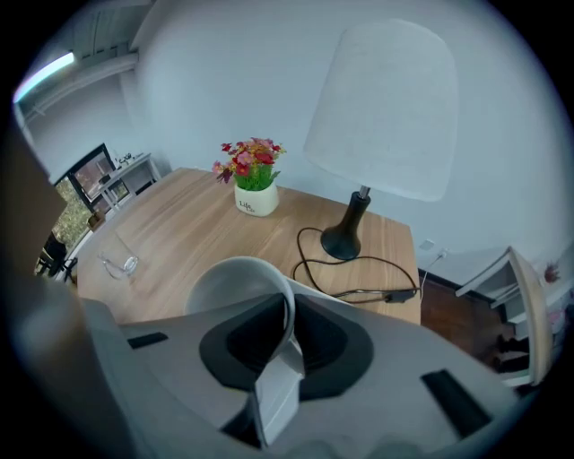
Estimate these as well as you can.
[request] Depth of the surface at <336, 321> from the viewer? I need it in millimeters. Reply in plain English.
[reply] Estimated at 61 millimetres.
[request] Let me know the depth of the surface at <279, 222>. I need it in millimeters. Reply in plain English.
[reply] 347 millimetres, roughly.
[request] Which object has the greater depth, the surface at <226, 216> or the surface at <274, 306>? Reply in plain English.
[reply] The surface at <226, 216> is deeper.
